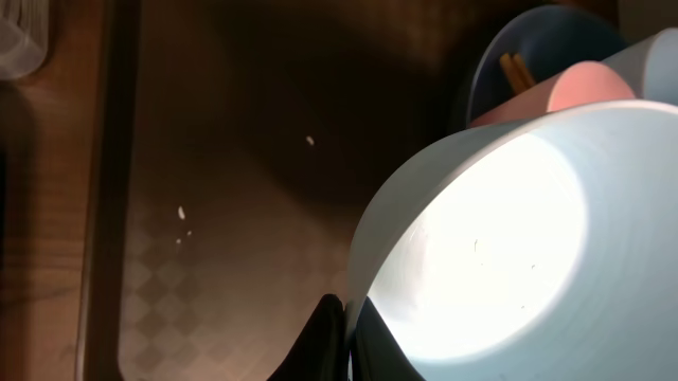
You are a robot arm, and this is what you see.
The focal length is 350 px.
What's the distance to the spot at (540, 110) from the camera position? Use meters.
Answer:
0.171 meters
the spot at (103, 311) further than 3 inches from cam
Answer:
yep
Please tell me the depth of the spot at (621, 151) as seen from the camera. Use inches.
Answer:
4.1 inches
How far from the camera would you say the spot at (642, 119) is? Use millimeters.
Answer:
91 millimeters
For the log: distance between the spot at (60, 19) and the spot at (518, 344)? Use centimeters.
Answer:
26.5 centimeters
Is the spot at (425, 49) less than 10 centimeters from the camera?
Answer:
nope
